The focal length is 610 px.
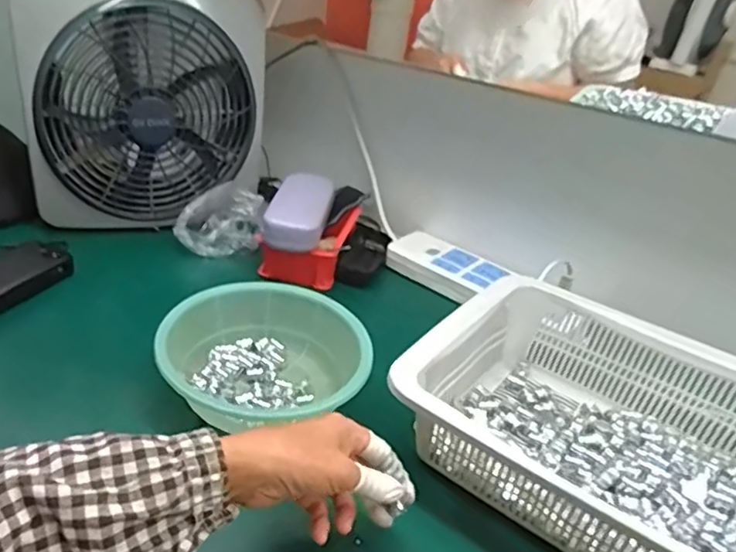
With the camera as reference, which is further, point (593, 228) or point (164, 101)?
point (593, 228)

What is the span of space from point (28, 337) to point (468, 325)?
475 millimetres

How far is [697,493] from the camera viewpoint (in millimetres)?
514

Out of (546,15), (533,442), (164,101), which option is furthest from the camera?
(546,15)

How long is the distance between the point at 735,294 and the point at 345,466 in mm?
642

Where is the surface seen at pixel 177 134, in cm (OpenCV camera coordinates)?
(-24.2, -17.8, 74.7)

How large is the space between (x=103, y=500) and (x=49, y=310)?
0.440 m

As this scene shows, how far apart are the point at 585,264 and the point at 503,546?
0.513 meters

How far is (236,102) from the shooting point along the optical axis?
0.789 m

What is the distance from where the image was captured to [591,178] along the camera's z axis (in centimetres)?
87.1

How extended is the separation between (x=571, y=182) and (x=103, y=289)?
2.063ft

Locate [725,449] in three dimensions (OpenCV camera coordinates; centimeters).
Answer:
(30.0, 15.1, 58.3)

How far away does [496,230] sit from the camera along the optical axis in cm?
91.1

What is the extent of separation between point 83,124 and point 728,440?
0.752 meters

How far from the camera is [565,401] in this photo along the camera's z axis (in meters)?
0.603

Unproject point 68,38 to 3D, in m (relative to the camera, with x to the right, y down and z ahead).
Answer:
(-0.340, -0.271, 0.656)

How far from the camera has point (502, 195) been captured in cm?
89.6

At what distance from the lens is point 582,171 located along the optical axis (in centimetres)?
87.1

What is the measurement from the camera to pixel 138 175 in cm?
77.0

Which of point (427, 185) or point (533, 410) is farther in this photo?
point (427, 185)

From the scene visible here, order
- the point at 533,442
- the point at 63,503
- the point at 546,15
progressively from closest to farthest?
the point at 63,503, the point at 533,442, the point at 546,15

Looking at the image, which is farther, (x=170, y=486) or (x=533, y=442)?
(x=533, y=442)

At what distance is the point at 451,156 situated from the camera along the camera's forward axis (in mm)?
894
